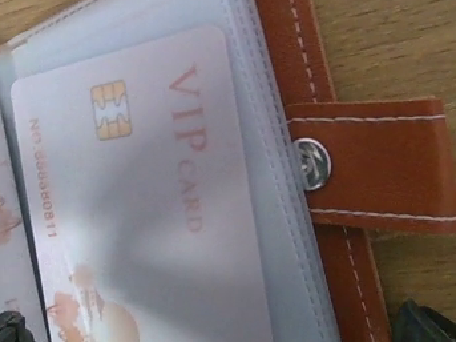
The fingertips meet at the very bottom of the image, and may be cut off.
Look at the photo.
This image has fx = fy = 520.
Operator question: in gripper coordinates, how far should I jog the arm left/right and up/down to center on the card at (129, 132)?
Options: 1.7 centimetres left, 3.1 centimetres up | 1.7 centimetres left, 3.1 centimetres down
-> 1.7 centimetres left, 3.1 centimetres up
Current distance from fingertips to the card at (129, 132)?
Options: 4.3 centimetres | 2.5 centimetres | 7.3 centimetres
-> 4.3 centimetres
